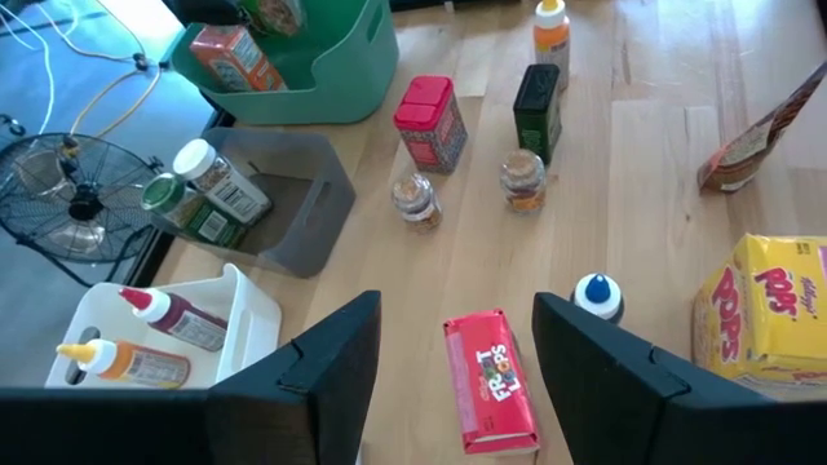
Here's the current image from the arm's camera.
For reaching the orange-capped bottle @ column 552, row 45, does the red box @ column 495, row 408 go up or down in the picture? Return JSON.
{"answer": "up"}
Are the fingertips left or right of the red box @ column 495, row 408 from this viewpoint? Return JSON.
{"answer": "left"}
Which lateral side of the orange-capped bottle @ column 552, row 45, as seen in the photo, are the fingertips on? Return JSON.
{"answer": "left"}
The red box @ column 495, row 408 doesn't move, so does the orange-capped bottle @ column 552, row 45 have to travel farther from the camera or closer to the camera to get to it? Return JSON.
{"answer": "closer"}
